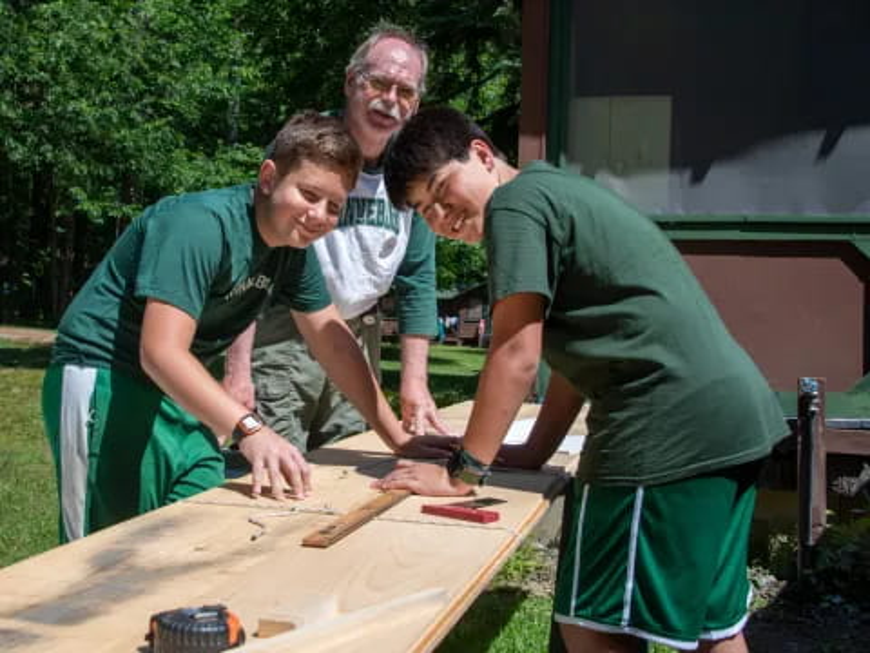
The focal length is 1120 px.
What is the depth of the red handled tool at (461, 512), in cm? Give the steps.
Edges: (420, 511), (498, 511)
Actual span across the view: about 18.1 cm
Span in pixels = 498 - 420 = 78 px
Distance from the camera = focal length * actual span / span in pixels = 1120 * 18.1 / 78 = 259.9 cm
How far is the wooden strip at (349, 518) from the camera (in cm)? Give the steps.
Edges: (308, 547), (402, 490)
Actual span across the view: about 24.3 cm
Span in pixels = sqrt((402 - 308)^2 + (547 - 490)^2) = 110 px
Distance from the camera = focal length * actual span / span in pixels = 1120 * 24.3 / 110 = 247.4 cm
